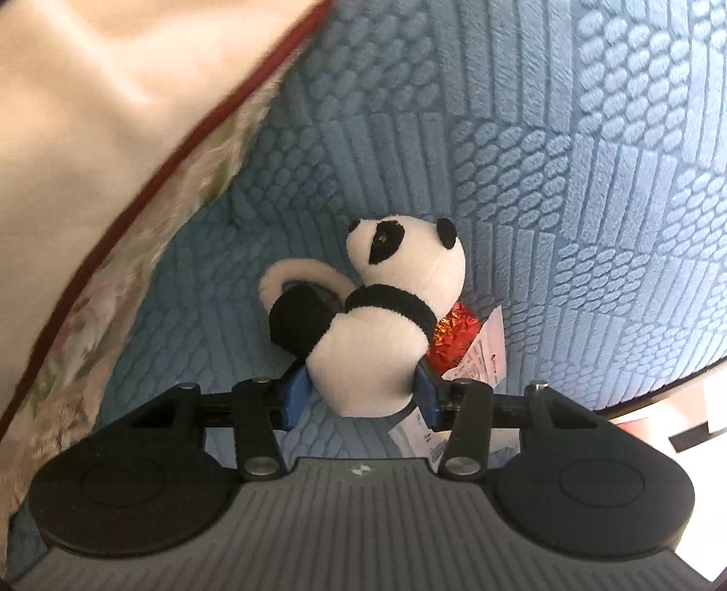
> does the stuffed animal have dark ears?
yes, they're black
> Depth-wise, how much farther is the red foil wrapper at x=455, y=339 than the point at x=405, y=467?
approx. 5.5 inches
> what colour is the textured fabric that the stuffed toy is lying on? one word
blue
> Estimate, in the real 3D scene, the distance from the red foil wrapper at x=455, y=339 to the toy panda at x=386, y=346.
approx. 3.3 inches
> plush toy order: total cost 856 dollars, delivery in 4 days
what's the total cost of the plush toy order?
the total cost is 856 dollars.
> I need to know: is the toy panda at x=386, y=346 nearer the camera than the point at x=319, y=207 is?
yes
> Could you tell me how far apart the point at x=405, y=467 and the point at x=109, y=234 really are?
approx. 3.4 inches
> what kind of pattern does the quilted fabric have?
it has patches of raised stripes alternating with patches of small rounded bumps.
